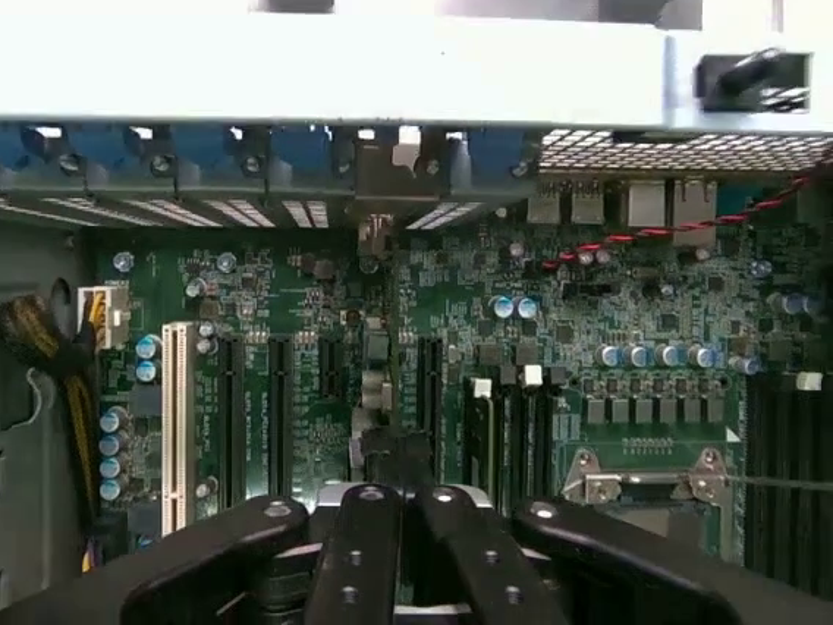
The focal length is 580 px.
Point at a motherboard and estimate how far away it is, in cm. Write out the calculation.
Position in the image: (584, 379)
Edge pixels: (100, 374), (747, 388)
Span in pixels = sqrt((747 - 100)^2 + (388 - 374)^2) = 647 px
Physical span: about 27.6 cm
Depth = focal length * physical span / span in pixels = 580 * 27.6 / 647 = 24.7 cm
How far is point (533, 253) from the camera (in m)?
0.242
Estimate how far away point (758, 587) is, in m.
0.077
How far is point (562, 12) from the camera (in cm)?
26.1
